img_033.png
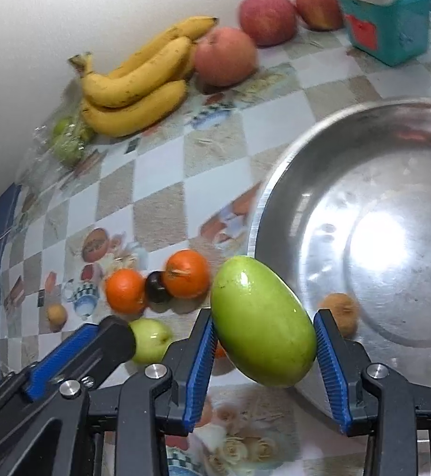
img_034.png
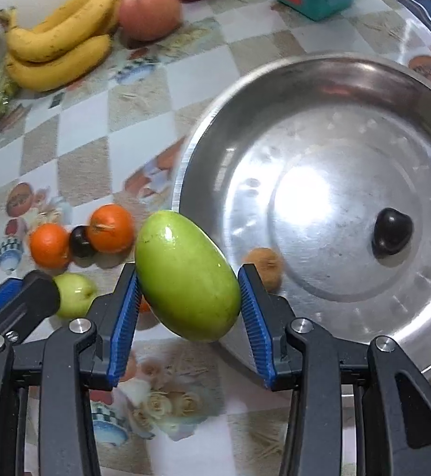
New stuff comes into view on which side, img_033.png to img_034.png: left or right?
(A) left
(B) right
B
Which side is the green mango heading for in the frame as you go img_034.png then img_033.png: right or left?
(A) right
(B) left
A
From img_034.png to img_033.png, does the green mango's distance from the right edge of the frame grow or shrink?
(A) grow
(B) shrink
B
